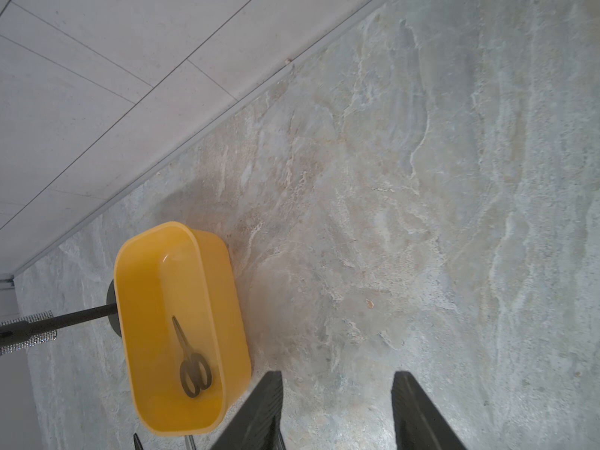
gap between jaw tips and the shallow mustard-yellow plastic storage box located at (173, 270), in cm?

approximately 41.3 centimetres

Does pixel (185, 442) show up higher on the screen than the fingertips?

no

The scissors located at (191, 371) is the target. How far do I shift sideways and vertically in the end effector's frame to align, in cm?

22.6 centimetres left and 25.7 centimetres down

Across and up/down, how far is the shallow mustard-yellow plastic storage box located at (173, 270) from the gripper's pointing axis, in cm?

26.8 centimetres left and 14.0 centimetres down

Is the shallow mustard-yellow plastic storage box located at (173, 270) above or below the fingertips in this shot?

above

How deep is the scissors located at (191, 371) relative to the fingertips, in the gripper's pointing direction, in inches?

approximately 7.9 inches

